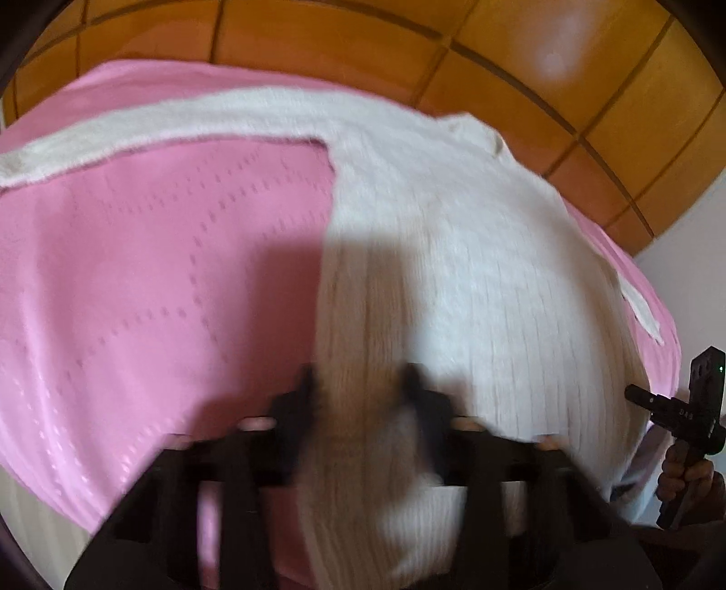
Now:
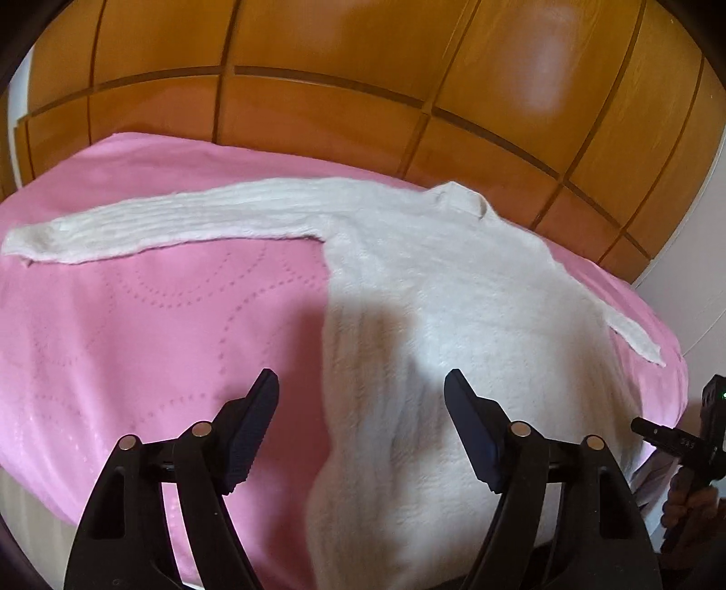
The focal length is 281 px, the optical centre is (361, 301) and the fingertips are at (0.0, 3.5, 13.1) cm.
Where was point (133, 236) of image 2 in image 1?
[108, 141]
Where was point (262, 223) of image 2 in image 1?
[260, 123]
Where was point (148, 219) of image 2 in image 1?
[127, 125]
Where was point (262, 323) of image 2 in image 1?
[250, 224]
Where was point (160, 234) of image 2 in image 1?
[139, 134]
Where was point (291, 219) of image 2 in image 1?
[294, 123]
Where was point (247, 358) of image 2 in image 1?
[228, 265]
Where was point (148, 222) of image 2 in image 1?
[127, 128]
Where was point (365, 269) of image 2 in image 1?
[379, 174]
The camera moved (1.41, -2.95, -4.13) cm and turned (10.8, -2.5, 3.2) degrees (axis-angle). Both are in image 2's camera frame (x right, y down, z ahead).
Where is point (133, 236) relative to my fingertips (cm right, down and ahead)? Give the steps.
Same point in image 1: (108, 141)
Lens distortion: too large to triangulate
Depth: about 19.9 cm
Right of the camera: about -22.2 cm
Down from the camera: about -6.3 cm
Offset = (right, down, depth) - fingertips = (-22.2, -6.3, 19.9) - (0.0, 3.5, 13.1) = (-22.2, -9.8, 6.8) cm
Would the fingertips close on that exact spot? no
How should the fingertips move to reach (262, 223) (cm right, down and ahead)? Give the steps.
Same point in image 1: (260, 123)
Lens distortion: too large to triangulate
Depth: about 26.9 cm
Right of the camera: about -10.3 cm
Down from the camera: about -8.1 cm
Offset = (right, down, depth) - fingertips = (-10.3, -8.1, 26.9) - (0.0, 3.5, 13.1) = (-10.3, -11.6, 13.8) cm
Would the fingertips close on that exact spot? no
